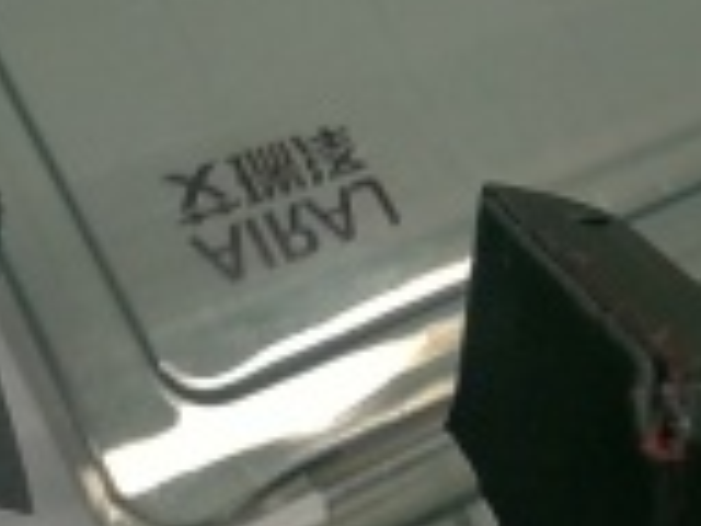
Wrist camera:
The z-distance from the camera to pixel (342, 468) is 0.151 m.
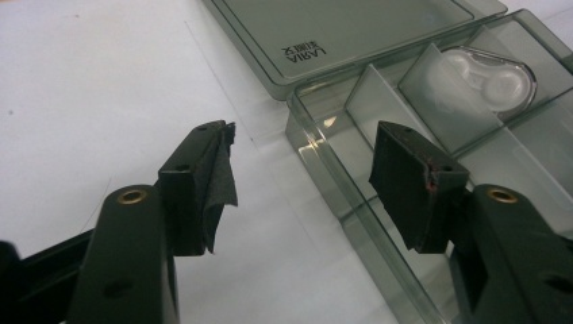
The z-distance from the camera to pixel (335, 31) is 0.225 m.
